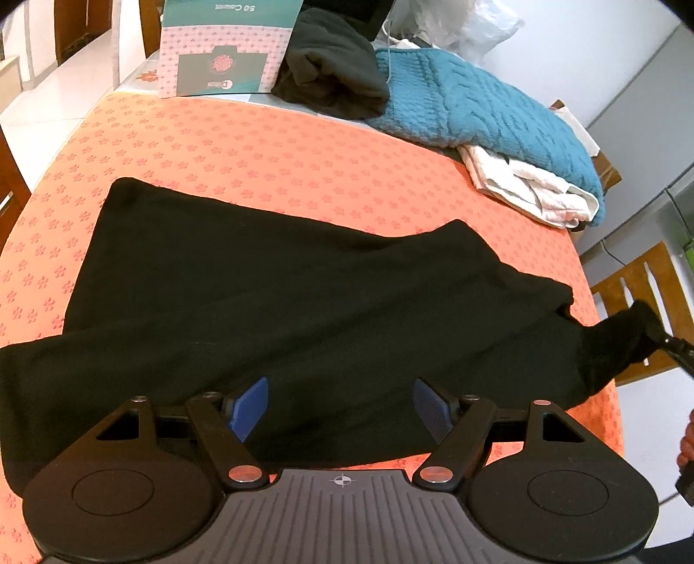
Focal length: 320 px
Prompt: How much farther into the scene does the orange tablecloth at (269,161) lie than the black garment at (278,313)?
Response: around 8.1 centimetres

Prompt: How much farther into the scene does the teal knit sweater at (486,113) lie than the point at (99,358)?
Response: around 21.6 centimetres

Prompt: How much farther into the scene does the point at (619,309) lie than the point at (145,442)?
Response: around 76.7 centimetres

Prompt: How much farther into the scene does the point at (196,143) lie than the point at (332,458)?
Response: around 8.6 centimetres

Prompt: How much farther into the scene does the point at (296,178) lie than the point at (235,355)?
Response: around 10.5 centimetres

Prompt: How far apart are the teal knit sweater at (486,113) and the black garment at (278,313) in real space, point to point?
Response: around 41.0 centimetres

Prompt: Calculate the distance from the orange tablecloth at (269,161) to the point at (619,309).
Response: around 116.5 centimetres

